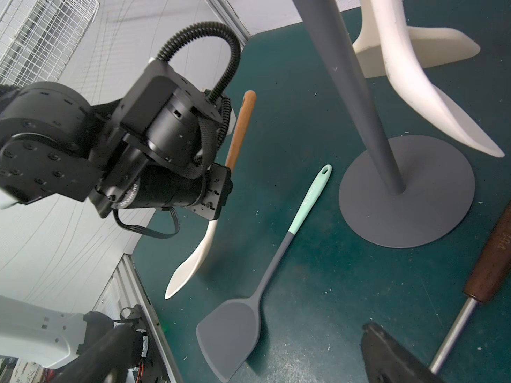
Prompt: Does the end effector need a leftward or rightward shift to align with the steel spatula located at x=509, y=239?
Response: right

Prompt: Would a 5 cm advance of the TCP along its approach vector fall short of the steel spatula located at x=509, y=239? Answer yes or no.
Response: Yes.

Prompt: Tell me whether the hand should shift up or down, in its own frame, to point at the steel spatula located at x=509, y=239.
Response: Down.

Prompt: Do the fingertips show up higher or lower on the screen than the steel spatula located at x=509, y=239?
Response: Lower.

